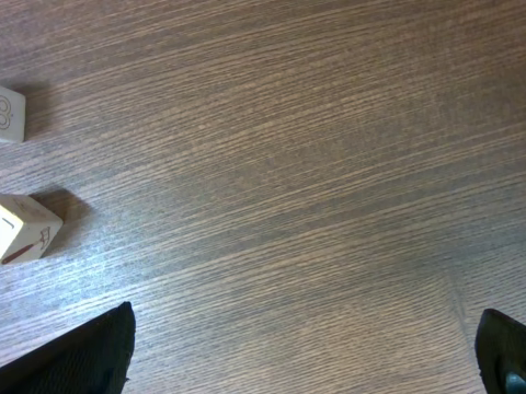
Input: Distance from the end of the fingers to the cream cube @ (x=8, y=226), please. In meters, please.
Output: My estimate: 0.181m.
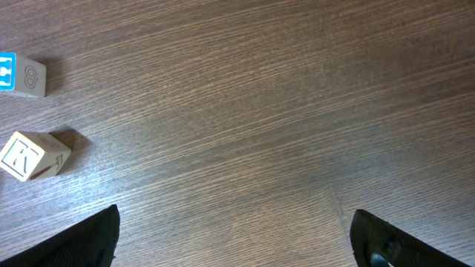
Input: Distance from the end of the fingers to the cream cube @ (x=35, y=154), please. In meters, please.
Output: My estimate: 0.181m.
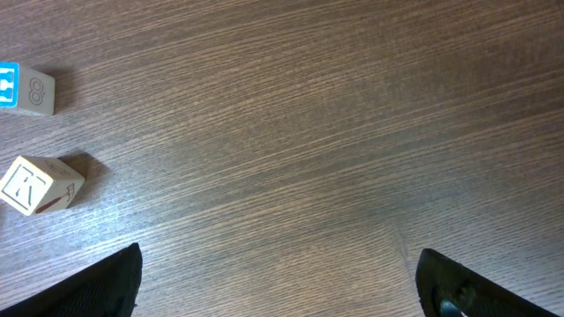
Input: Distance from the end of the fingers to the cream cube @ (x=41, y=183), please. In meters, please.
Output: My estimate: 0.181m.
